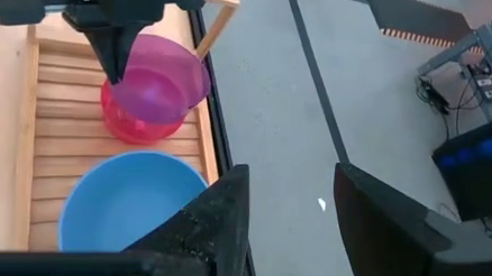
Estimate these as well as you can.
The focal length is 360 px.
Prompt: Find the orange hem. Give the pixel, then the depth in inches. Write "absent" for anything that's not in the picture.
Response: absent

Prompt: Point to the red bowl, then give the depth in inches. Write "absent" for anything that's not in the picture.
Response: (128,121), 19 in

